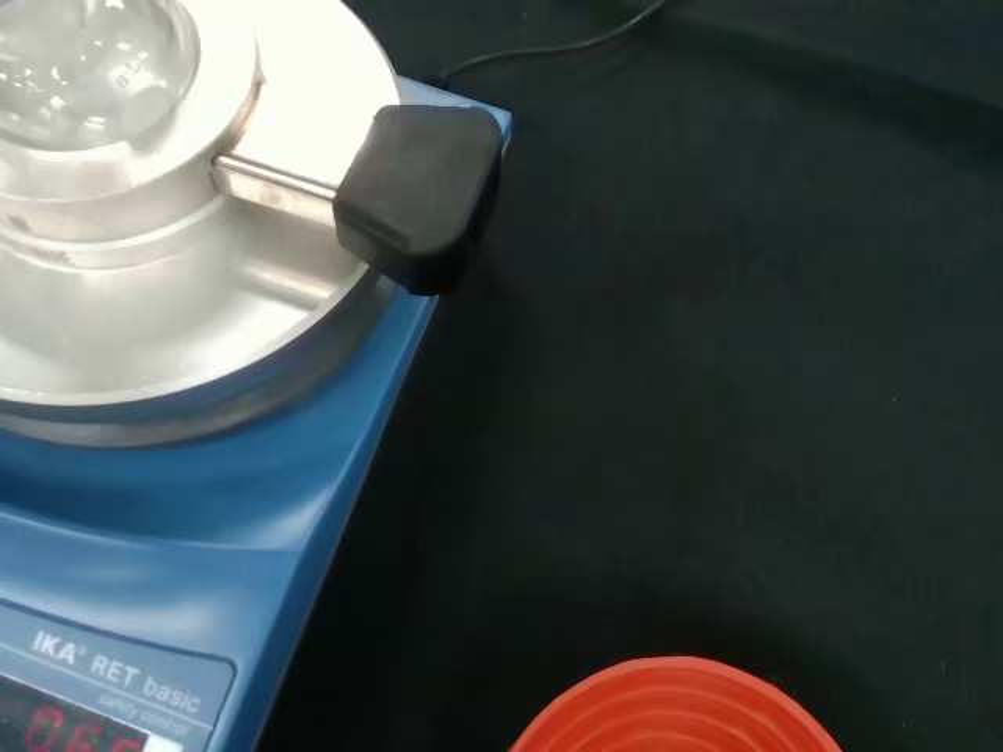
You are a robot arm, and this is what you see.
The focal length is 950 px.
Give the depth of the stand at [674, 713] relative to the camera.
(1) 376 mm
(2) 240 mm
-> 2
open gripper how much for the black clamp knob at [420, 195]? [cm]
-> 3.1 cm
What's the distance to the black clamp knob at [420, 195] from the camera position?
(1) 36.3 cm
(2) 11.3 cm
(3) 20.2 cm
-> 3
